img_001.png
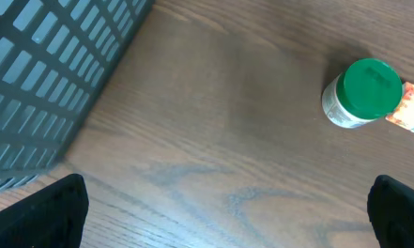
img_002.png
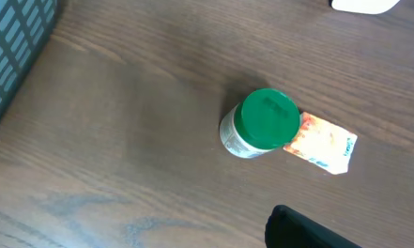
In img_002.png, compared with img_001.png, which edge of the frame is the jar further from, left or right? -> right
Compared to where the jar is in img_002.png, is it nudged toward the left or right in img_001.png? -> right
